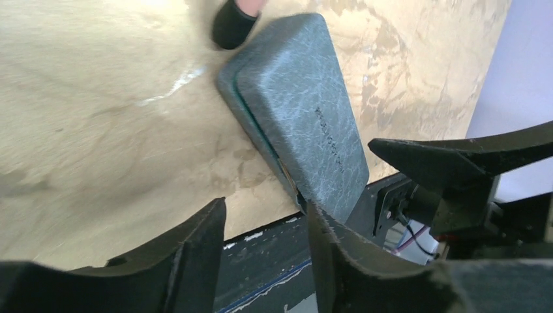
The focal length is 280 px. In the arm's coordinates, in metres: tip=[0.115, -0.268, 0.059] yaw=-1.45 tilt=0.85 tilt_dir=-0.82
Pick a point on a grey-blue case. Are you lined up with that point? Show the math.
Grey-blue case: pixel (281, 85)
Where the gripper would land, going straight down: (214, 173)
Gap right in the picture ≈ 0.020 m
Gap up in the picture ≈ 0.059 m
Picture right, in the arm's axes = (cos(yaw), sin(yaw)) = (cos(-1.45), sin(-1.45)) = (0.121, -0.993)
Picture up, in the arm's axes = (-sin(yaw), cos(yaw)) = (0.993, 0.121)
Move = gap right × picture right + gap up × picture up = 0.020 × (0.121, -0.993) + 0.059 × (0.993, 0.121) = (0.061, -0.013) m
Target = tip + move = (0.115, -0.268) + (0.061, -0.013) = (0.176, -0.281) m
Distance to move = √(0.061² + (-0.013)²) = 0.062 m
Lined up (within 0.02 m)? 0.062 ≥ 0.02, so no
